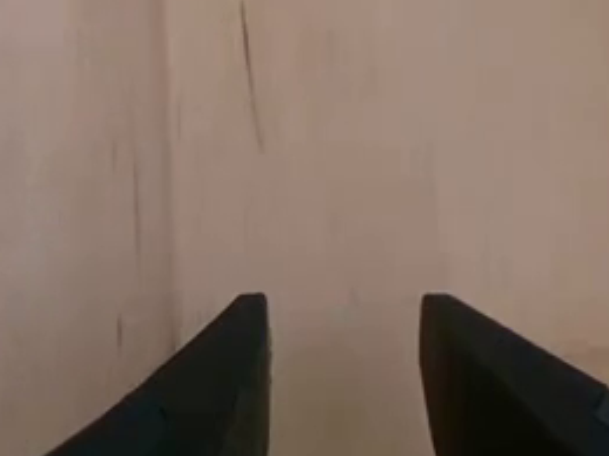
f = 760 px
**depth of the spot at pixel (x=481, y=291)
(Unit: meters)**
Approx. 0.139 m.

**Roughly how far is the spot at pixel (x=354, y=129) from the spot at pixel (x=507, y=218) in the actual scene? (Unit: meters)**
Approx. 0.033 m.

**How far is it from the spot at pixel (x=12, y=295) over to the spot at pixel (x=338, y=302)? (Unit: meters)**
Approx. 0.052 m.

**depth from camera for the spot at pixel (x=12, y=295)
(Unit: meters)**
Approx. 0.115 m.

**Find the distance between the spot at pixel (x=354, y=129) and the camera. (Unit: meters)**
Approx. 0.138 m.

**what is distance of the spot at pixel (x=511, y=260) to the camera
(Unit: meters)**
Approx. 0.142 m.

